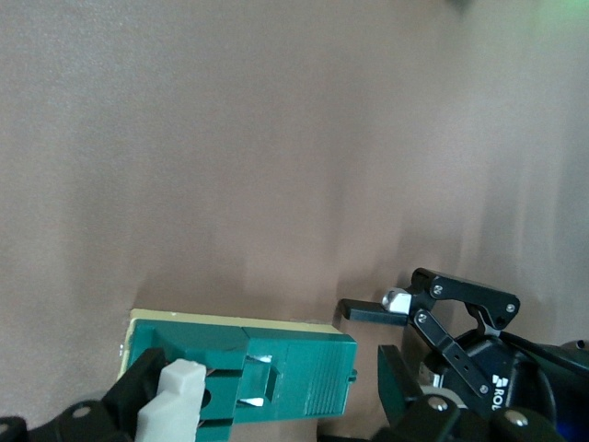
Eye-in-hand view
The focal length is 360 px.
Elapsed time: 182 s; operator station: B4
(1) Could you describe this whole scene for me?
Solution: A black mechanical gripper reaches in from the bottom of the view, near a teal-green plastic part with a pale yellow edge. A white piece sits at the gripper's left finger. Most of the picture is a plain, slightly shiny greyish-brown surface with soft shadows.
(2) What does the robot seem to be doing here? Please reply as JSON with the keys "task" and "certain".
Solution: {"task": "handling or approaching a green plastic part with a gripper", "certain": false}
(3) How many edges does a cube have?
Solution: Twelve edges
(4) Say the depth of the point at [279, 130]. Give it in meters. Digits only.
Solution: 0.206
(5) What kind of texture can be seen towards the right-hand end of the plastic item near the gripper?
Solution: It has a patch of fine parallel ridges.
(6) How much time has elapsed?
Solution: The elapsed time is 182 s.
